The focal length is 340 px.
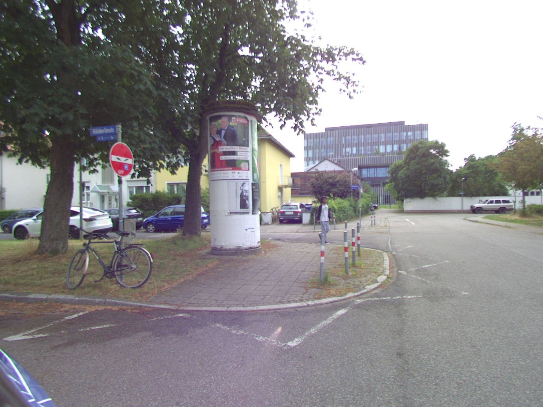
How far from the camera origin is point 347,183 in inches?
1303

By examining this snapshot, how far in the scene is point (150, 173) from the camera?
9329 millimetres

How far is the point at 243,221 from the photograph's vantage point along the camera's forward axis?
9012mm

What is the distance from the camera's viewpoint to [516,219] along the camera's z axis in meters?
24.9

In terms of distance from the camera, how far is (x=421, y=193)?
4764 cm

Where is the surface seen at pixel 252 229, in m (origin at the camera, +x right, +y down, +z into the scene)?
(-0.52, 0.67, 9.16)

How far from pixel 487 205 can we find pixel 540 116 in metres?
26.7

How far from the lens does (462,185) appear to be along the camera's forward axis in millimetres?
45933

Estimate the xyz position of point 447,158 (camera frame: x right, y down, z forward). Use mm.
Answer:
(24522, -6119, 46484)

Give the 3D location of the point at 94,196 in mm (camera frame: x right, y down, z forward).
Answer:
(-16119, -672, 31832)

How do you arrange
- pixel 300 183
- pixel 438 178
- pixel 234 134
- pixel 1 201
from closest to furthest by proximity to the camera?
pixel 234 134 → pixel 1 201 → pixel 438 178 → pixel 300 183

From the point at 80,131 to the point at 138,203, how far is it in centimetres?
1958

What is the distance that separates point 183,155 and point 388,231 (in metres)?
11.9

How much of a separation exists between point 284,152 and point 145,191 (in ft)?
46.4

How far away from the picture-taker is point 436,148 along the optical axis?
44.7 m

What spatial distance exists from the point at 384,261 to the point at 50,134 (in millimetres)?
8088

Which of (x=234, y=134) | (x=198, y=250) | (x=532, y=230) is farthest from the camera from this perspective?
(x=532, y=230)

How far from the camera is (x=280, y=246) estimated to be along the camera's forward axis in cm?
1197

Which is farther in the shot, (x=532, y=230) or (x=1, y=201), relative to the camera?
(x=1, y=201)

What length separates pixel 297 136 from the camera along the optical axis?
12.8 m

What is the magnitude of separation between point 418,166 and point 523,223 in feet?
81.8

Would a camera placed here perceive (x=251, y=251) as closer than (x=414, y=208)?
Yes
